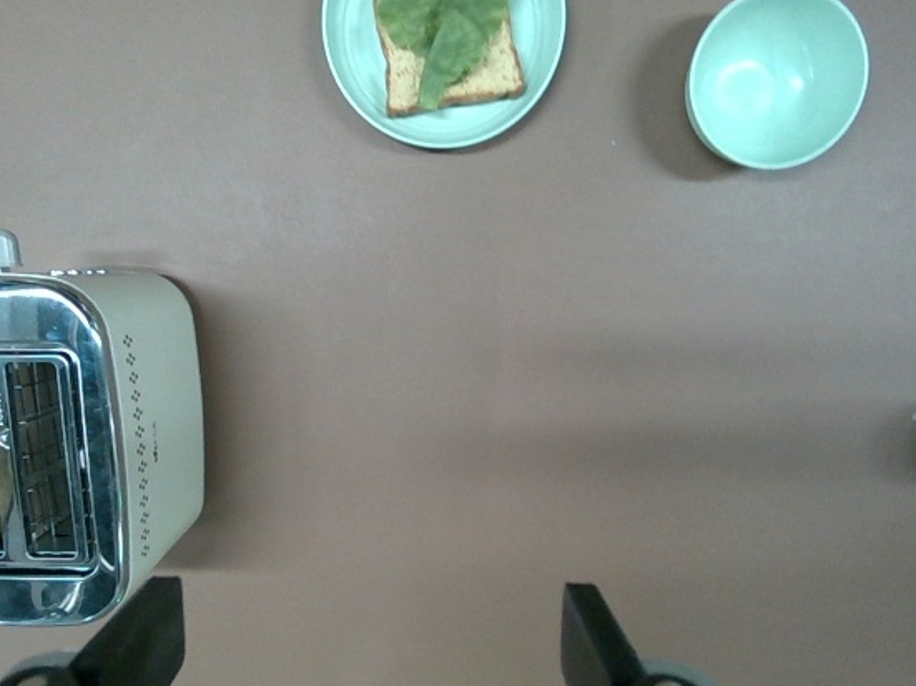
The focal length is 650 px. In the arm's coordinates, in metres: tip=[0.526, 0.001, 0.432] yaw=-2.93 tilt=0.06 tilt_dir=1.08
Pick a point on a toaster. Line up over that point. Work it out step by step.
Toaster: at (82, 357)
Where the gripper would land: (420, 379)
Offset right in the image ≈ -0.217 m
Offset up in the image ≈ 0.043 m
Image right, in the arm's axes = (cos(yaw), sin(yaw)) = (cos(-2.93), sin(-2.93)) = (-0.978, -0.210)
Image up, in the arm's axes = (-sin(yaw), cos(yaw)) = (0.210, -0.978)
Move = offset right × image right + offset up × image up = -0.217 × (-0.978, -0.210) + 0.043 × (0.210, -0.978) = (0.221, 0.004) m
Target = tip + move = (0.526, 0.001) + (0.221, 0.004) = (0.747, 0.005) m
Distance to move = √(0.221² + 0.004²) = 0.221 m
Lined up already (within 0.02 m)? 0.221 ≥ 0.02, so no
